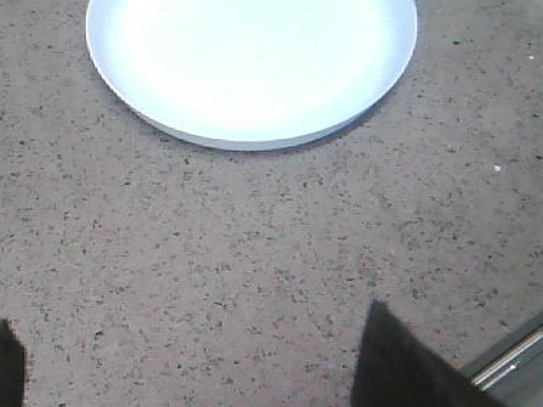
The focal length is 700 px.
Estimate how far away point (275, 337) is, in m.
0.308
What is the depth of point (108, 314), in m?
0.317
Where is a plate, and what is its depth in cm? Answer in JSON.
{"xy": [247, 27], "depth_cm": 40.6}
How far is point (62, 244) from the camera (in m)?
0.339
